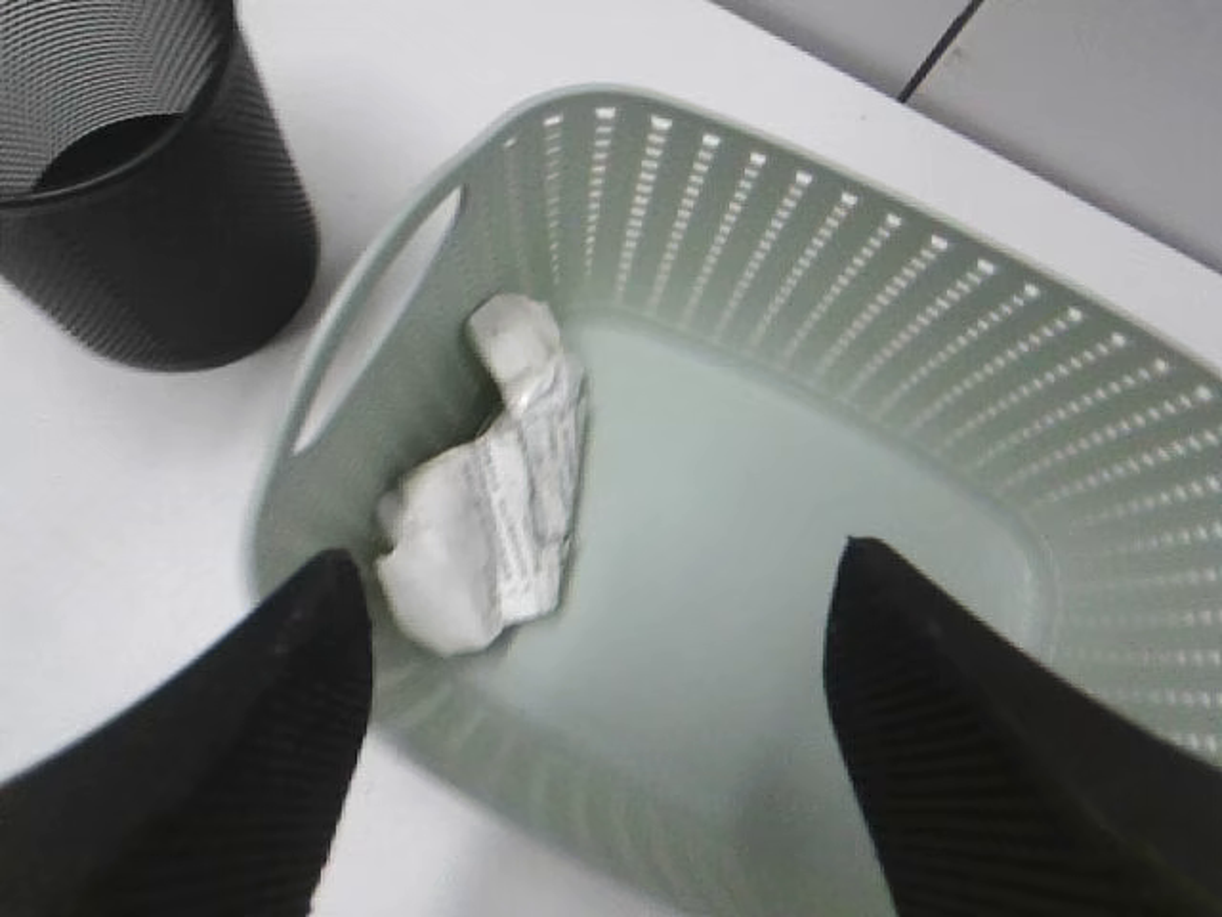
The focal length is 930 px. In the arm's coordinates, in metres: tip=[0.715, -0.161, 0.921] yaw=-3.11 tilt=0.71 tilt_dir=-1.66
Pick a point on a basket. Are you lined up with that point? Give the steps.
Basket: pixel (802, 251)
Where the gripper would land if it went straight down: (549, 656)
Offset right in the picture ≈ 0.055 m
Offset up in the picture ≈ 0.089 m
Picture right, in the arm's axes = (cos(yaw), sin(yaw)) = (cos(-3.11), sin(-3.11)) = (-1.000, -0.032)
Picture up, in the arm's axes = (-sin(yaw), cos(yaw)) = (0.032, -1.000)
Move = offset right * picture right + offset up * picture up = 0.055 * (-1.000, -0.032) + 0.089 * (0.032, -1.000) = (-0.052, -0.091) m
Goal = tip + move = (0.715, -0.161) + (-0.052, -0.091) = (0.663, -0.252) m
Length of the move = sqrt((-0.052)^2 + (-0.091)^2) = 0.105 m
Lined up (within 0.02 m)? 0.105 >= 0.02, so no
